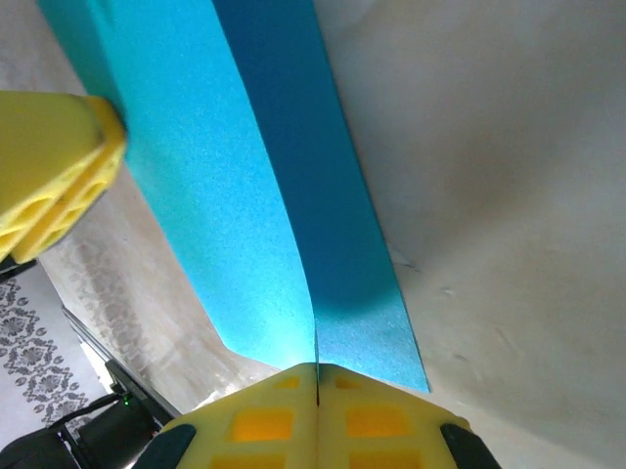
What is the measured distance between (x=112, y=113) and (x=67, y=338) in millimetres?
668

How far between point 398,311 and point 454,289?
0.054 ft

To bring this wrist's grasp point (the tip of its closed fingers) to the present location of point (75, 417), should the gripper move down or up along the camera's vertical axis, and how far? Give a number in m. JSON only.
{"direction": "down", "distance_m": 0.154}

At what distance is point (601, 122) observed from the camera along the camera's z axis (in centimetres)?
5.0

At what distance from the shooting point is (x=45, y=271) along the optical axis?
2.010 ft

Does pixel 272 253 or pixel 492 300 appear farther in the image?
pixel 272 253

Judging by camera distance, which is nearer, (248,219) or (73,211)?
(248,219)

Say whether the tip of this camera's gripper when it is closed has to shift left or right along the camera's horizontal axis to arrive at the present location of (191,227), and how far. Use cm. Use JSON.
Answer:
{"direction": "left", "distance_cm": 4.2}

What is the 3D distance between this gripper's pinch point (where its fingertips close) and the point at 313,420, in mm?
29

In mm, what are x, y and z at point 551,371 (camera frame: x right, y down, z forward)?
(44, 25, 71)

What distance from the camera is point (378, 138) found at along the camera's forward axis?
2.94 inches

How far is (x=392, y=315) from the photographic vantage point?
0.09 meters

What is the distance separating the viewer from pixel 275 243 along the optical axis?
0.10 meters

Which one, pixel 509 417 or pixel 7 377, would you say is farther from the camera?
pixel 7 377

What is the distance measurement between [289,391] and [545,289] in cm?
5.0

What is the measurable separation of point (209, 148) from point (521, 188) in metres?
0.07

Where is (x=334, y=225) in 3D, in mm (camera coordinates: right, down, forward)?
(5, -3, 86)

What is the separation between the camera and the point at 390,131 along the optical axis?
7.2cm

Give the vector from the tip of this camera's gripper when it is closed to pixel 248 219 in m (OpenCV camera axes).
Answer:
(-0.018, -0.040, 0.008)

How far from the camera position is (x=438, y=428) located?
0.06m

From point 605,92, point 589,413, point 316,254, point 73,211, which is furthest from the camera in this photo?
point 73,211

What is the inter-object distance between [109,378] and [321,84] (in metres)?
0.67

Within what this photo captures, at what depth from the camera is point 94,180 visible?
0.405 feet

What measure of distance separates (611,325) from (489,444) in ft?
0.15

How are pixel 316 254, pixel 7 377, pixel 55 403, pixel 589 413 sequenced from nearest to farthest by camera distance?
pixel 589 413 < pixel 316 254 < pixel 7 377 < pixel 55 403

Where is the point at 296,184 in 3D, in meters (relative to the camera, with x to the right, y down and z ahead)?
(-0.004, -0.012, 0.084)

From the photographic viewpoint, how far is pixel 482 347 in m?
0.08
